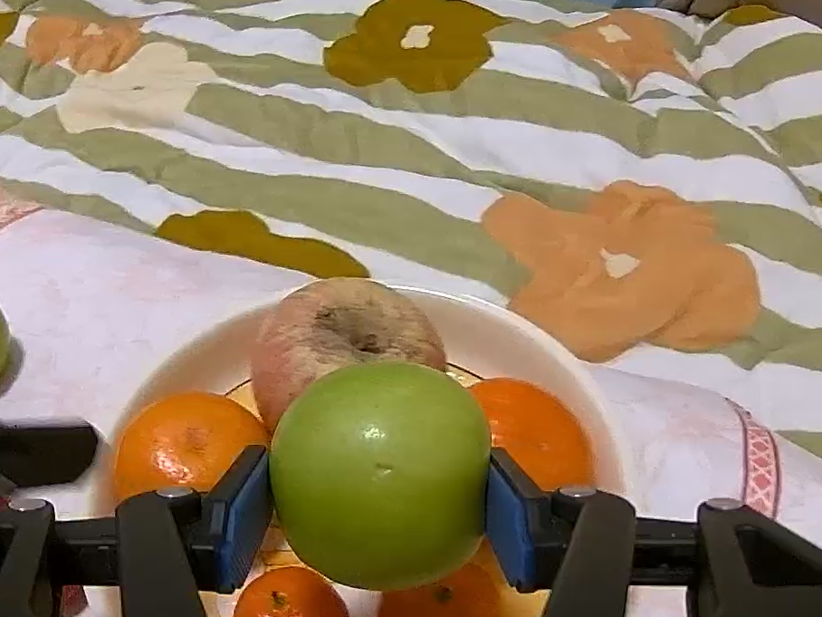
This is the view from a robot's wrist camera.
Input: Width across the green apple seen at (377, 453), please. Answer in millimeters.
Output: 42 millimeters wide.
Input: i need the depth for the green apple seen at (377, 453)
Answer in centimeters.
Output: Looks like 12.0 centimeters.
